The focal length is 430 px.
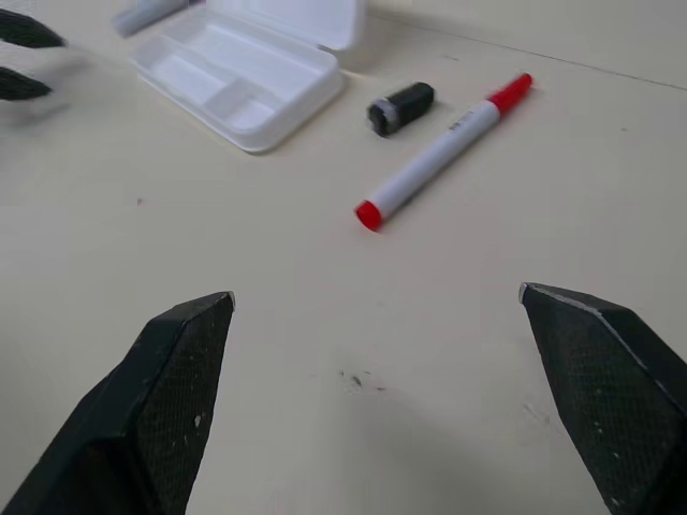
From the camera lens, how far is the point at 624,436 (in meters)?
0.067

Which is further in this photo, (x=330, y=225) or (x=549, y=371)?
(x=330, y=225)

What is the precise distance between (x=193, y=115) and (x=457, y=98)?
183 millimetres

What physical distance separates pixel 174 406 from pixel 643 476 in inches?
2.86

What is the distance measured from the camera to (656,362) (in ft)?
0.208

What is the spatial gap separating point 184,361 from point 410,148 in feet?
0.645

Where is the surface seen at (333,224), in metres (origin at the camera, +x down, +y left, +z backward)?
(-0.017, 0.003, -0.221)

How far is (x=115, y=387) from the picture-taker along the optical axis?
0.198 ft

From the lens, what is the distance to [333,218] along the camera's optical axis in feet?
0.733

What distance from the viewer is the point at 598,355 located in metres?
0.073

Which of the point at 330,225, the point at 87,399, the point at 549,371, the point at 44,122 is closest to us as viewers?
the point at 87,399

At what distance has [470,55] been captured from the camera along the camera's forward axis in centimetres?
27.2

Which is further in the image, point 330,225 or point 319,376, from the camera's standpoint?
point 330,225

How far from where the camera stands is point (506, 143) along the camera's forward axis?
22.6cm

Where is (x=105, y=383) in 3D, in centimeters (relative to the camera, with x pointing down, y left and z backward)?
(1.9, 3.4, -6.2)

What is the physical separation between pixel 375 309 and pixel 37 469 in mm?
143

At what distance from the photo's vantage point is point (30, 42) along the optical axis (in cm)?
38.1

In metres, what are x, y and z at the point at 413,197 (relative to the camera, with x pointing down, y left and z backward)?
(-0.031, -0.039, -0.219)

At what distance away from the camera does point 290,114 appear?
0.262 m

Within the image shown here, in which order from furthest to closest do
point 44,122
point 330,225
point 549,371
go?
point 44,122
point 330,225
point 549,371

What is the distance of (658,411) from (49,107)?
46.2cm

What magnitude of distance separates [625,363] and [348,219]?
0.537ft

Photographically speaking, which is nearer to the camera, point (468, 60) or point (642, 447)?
point (642, 447)
